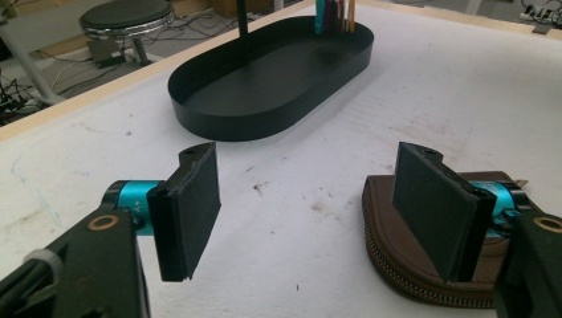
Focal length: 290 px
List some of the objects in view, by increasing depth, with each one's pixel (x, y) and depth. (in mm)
- brown leather zipper wallet: [393, 248], 162 mm
- black oval tray: [259, 84], 355 mm
- black round stool: [122, 19], 932 mm

